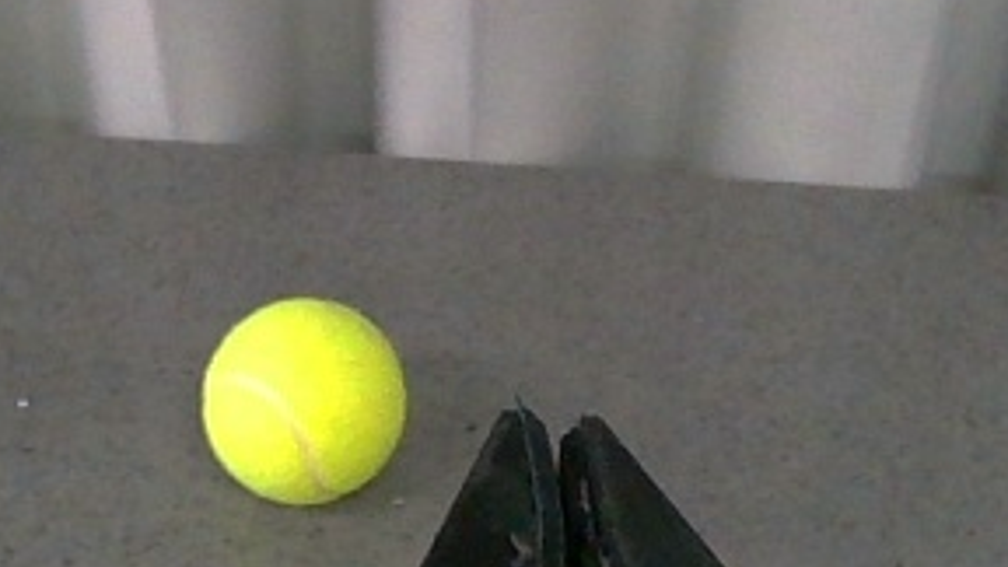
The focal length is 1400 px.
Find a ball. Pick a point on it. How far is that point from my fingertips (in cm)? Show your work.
Where the fingertips would meet: pixel (516, 456), depth ≈ 10.0 cm
Ball: pixel (302, 386), depth ≈ 45.3 cm
Ahead = object depth − fingertip depth = 45.3 − 10.0 = 35.3 cm
Right of the fingertips ≈ -4.2 cm
Down from the fingertips ≈ 5.7 cm
Total distance = √(ahead² + right² + down²) = √(35.3² + (-4.2)² + 5.7²) = 36.0 cm
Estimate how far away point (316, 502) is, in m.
0.47
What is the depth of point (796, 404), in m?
0.53
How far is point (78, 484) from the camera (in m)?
0.49
